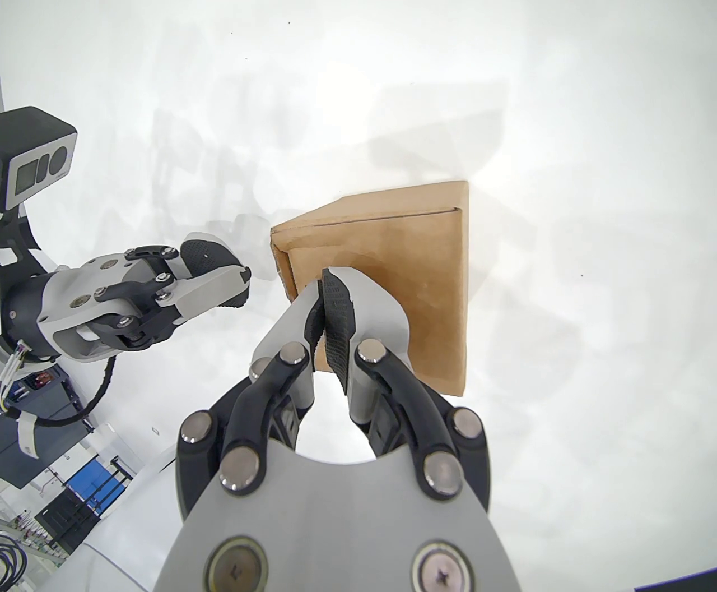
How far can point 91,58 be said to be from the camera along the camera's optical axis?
21.3cm

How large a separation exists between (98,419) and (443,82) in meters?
5.265

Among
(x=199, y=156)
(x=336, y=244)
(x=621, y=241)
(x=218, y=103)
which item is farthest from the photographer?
(x=199, y=156)

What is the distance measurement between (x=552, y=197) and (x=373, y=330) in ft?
0.419

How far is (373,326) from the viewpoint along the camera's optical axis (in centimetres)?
9.2

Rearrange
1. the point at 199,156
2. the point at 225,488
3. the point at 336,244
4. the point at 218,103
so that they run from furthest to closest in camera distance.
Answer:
the point at 199,156 → the point at 218,103 → the point at 336,244 → the point at 225,488

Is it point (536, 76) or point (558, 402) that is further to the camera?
point (558, 402)

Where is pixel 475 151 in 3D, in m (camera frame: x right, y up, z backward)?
(0.071, 0.073, -0.142)

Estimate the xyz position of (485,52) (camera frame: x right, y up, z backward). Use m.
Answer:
(0.069, 0.114, -0.122)

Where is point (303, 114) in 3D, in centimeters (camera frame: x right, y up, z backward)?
(-2.9, 11.1, -17.0)

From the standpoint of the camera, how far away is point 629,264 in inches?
5.25

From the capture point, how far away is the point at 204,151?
0.212 m

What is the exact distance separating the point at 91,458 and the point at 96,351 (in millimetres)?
5621

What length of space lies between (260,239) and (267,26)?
143mm

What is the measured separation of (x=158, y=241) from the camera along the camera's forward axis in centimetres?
28.4

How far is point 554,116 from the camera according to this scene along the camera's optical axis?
0.122m

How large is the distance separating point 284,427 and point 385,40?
0.186 meters

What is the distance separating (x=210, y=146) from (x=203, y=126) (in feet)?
0.047

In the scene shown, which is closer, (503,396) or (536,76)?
(536,76)

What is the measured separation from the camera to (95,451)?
372.4 cm

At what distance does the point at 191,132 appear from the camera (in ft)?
0.684

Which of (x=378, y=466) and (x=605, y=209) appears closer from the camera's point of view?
(x=378, y=466)

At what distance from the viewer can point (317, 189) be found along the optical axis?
189 mm
